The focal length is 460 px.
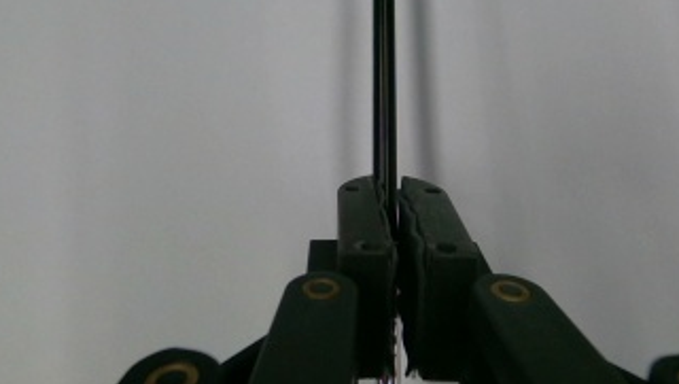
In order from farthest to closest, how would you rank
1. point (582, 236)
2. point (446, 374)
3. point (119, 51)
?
point (119, 51) > point (582, 236) > point (446, 374)

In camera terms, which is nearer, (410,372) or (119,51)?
(410,372)

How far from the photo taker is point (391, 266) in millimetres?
82

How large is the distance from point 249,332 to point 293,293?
0.072 metres

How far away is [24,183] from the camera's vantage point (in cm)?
15.4

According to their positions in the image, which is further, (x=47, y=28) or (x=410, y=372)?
(x=47, y=28)

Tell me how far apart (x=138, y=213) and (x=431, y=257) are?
0.107 metres

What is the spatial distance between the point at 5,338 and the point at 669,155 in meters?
0.212

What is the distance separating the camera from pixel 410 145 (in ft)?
0.475

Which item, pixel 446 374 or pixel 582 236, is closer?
pixel 446 374

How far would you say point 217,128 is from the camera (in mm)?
151

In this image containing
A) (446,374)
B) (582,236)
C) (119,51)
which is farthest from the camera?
(119,51)

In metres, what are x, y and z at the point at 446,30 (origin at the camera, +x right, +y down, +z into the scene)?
(0.035, -0.053, 0.150)

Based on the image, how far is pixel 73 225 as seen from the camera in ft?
0.492

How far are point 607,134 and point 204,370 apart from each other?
0.439ft

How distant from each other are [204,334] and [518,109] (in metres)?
0.119

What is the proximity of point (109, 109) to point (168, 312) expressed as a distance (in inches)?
2.83

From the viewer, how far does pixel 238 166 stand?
148 millimetres

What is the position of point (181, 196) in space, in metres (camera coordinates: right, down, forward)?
(-0.051, 0.001, 0.148)

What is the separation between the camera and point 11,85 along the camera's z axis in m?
0.161

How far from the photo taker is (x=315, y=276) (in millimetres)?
78

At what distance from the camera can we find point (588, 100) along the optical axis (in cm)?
14.2

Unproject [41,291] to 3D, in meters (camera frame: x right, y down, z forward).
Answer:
(-0.095, 0.032, 0.147)
